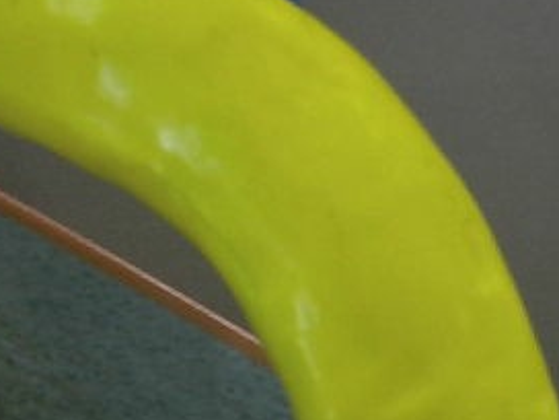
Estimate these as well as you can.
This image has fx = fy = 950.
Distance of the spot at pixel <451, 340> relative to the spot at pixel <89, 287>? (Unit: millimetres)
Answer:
111
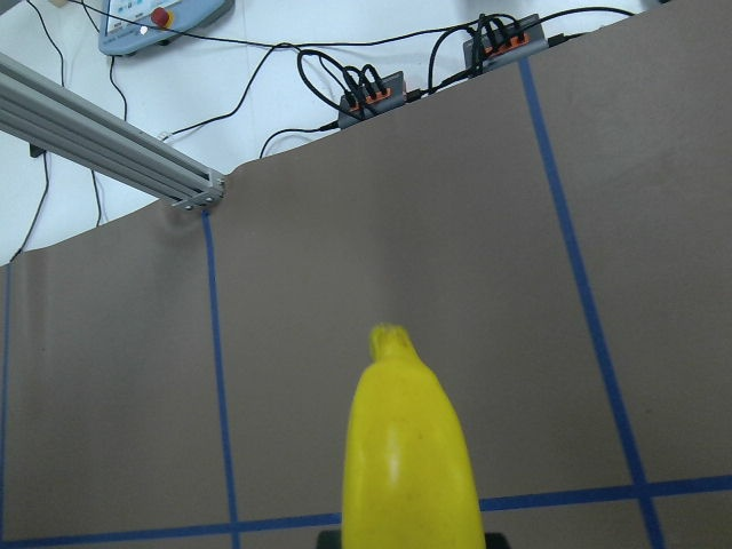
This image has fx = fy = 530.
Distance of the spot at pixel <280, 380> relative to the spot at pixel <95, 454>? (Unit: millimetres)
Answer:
288
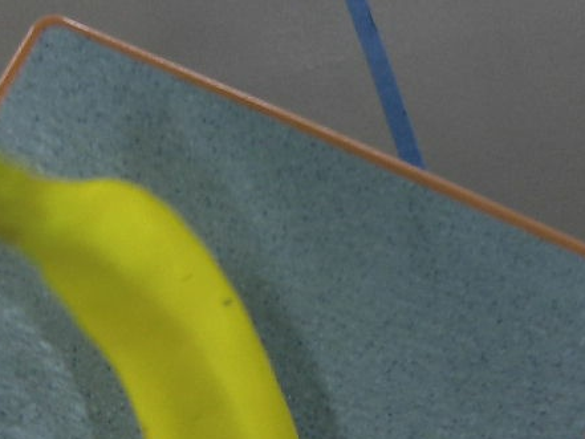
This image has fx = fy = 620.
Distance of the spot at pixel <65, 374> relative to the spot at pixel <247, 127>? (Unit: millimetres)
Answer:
92
